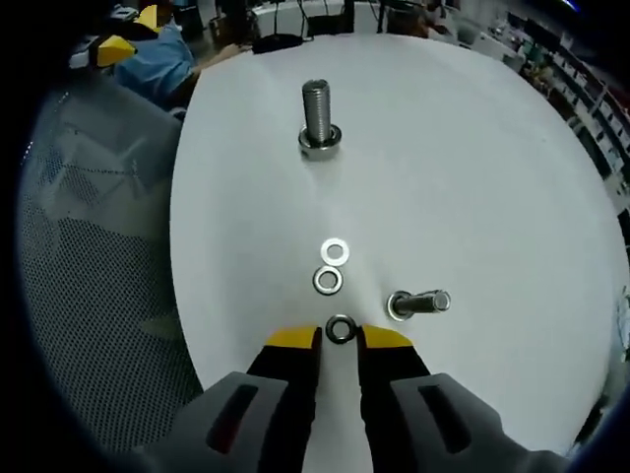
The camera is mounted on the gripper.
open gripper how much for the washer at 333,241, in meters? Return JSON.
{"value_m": 0.019}
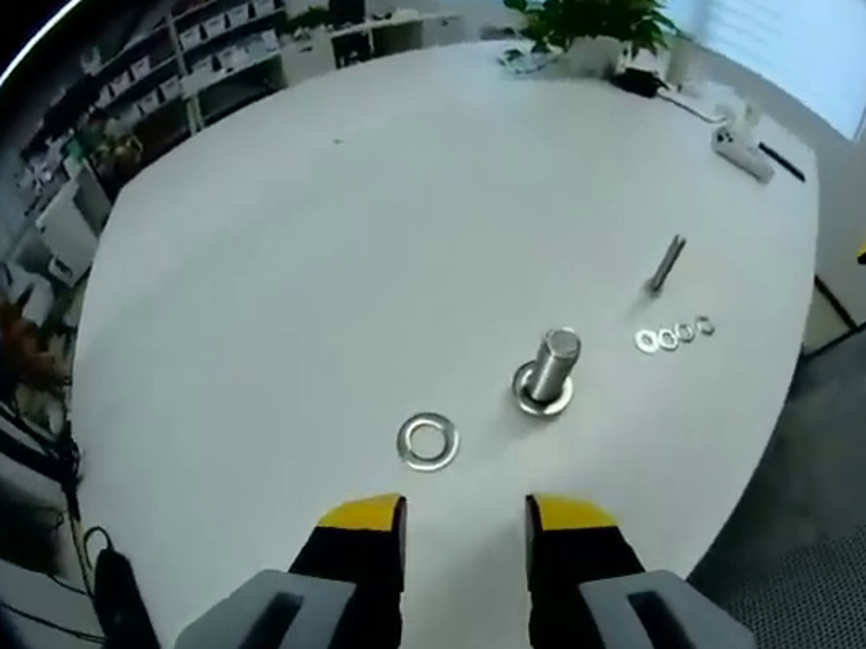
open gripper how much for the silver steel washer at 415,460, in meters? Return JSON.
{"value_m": 0.037}
